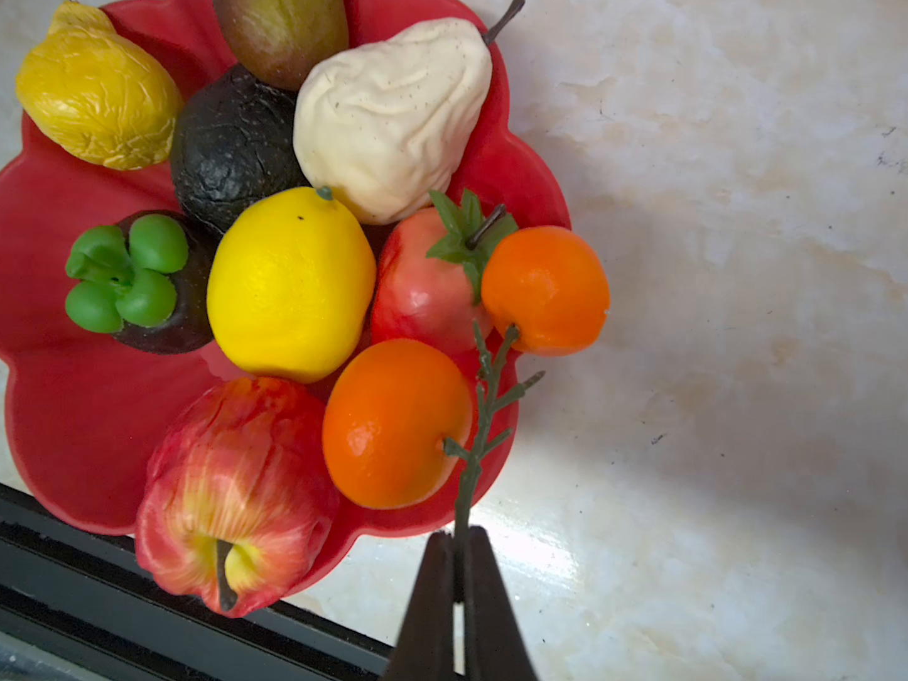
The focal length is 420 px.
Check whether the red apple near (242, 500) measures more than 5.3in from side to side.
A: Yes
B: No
B
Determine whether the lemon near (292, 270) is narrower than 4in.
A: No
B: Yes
B
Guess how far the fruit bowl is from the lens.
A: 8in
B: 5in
A
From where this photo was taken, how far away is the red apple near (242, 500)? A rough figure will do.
5in
